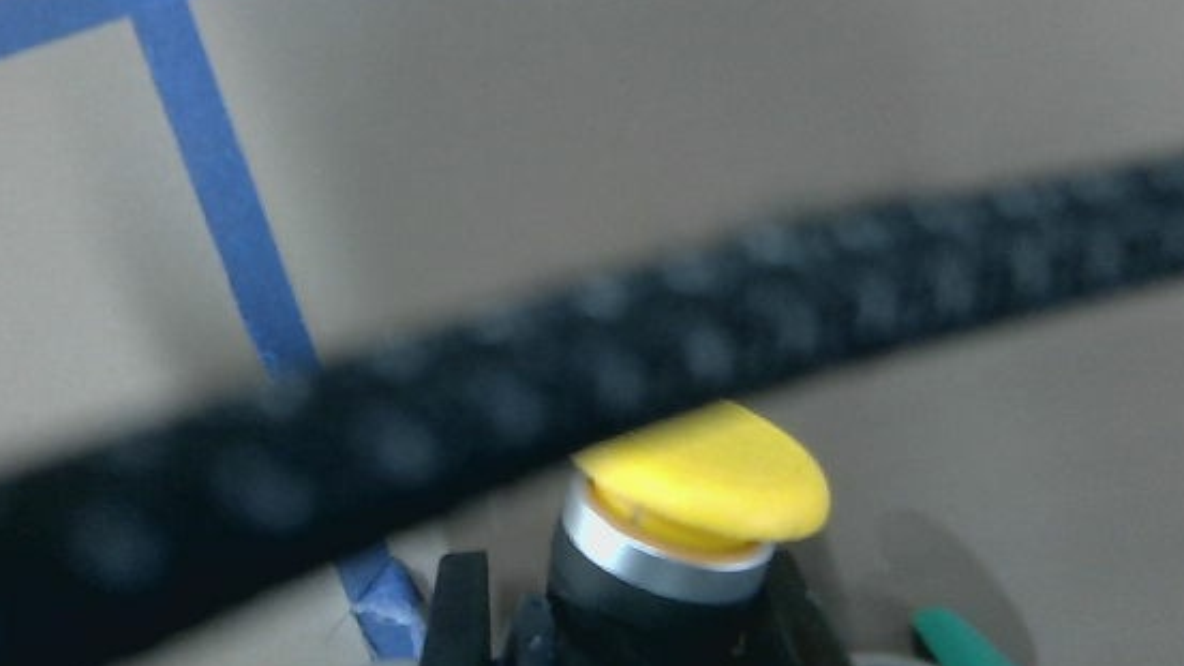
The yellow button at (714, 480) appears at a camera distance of 13.3 centimeters.
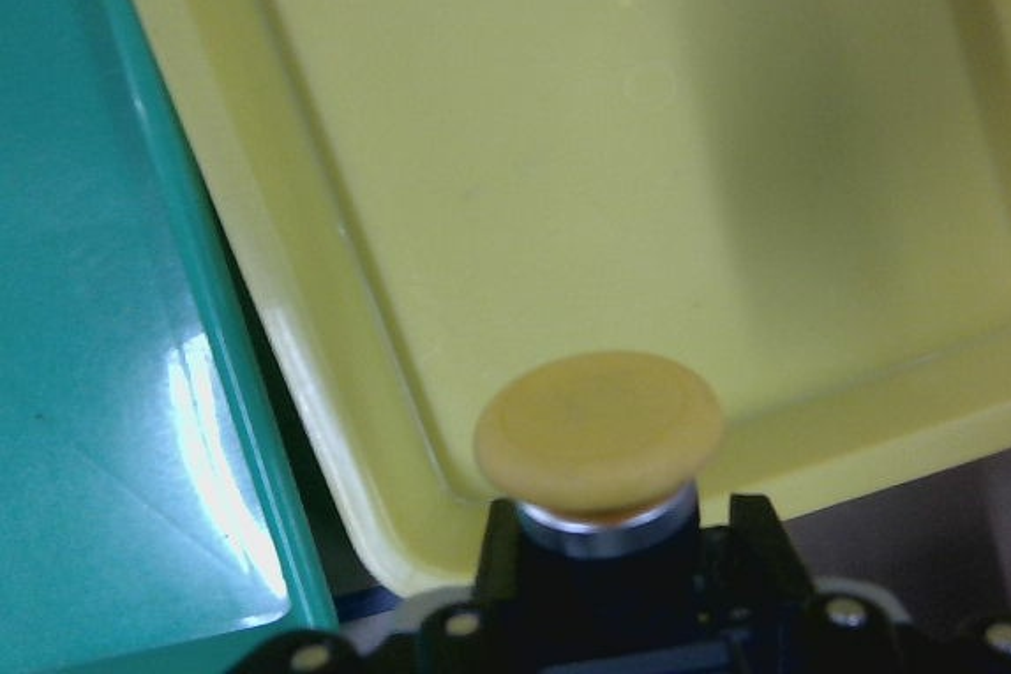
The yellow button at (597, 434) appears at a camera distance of 13.5 centimeters.
